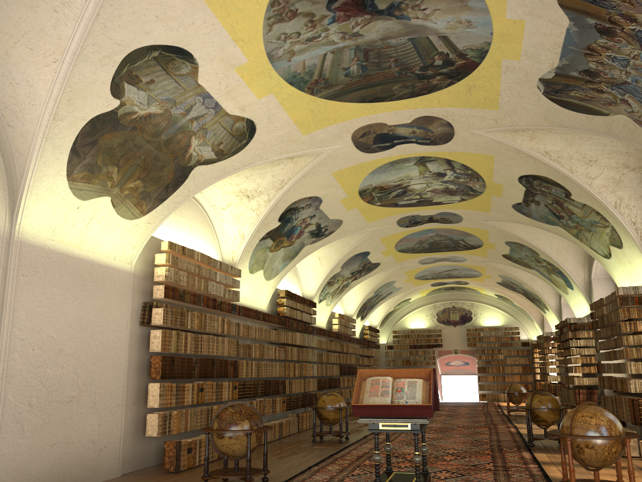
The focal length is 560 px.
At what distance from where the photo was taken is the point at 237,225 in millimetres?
15681

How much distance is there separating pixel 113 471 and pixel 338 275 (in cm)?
1479

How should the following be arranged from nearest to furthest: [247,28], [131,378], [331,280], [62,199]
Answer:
[247,28] < [62,199] < [131,378] < [331,280]

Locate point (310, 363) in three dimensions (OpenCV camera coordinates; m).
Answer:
(-0.47, 4.74, 23.65)

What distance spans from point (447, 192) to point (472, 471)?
9.23 meters

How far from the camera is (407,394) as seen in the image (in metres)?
8.73

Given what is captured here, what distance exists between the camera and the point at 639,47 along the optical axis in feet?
25.9

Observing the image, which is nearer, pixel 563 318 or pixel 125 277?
pixel 125 277

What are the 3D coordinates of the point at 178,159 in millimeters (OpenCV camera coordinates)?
(-2850, -1865, 11156)

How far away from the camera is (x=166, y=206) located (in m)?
11.9

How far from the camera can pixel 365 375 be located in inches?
365

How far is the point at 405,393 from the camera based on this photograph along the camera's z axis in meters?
8.75

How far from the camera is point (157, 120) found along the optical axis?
32.6 ft

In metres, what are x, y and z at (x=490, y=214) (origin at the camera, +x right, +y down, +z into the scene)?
(5.82, -1.30, 19.07)

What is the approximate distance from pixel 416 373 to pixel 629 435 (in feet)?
10.4

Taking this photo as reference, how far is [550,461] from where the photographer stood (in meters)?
12.0

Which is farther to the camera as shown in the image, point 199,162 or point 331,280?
point 331,280

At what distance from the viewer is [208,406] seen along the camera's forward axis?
45.1 feet

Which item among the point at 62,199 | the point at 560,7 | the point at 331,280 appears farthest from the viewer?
the point at 331,280

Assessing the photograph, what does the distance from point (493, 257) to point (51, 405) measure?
2080 centimetres

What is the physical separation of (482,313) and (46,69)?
3466 cm

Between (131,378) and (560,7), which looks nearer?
(560,7)

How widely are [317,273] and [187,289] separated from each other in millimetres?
10257
